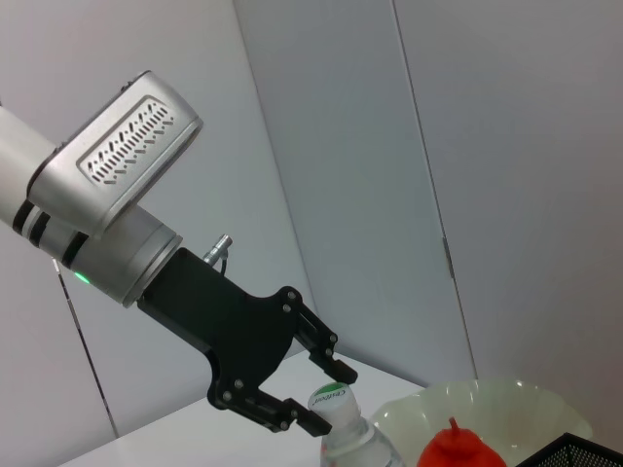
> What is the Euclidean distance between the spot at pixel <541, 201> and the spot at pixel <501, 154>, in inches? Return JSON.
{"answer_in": 2.2}
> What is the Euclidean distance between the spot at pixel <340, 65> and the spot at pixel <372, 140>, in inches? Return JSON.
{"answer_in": 4.0}
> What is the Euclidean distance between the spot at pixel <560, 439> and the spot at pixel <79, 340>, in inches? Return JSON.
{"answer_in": 26.2}
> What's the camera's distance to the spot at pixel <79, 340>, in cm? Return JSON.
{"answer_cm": 84.7}
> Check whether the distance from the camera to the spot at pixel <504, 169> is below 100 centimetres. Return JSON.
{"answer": true}
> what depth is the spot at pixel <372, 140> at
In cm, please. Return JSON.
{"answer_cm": 70.8}
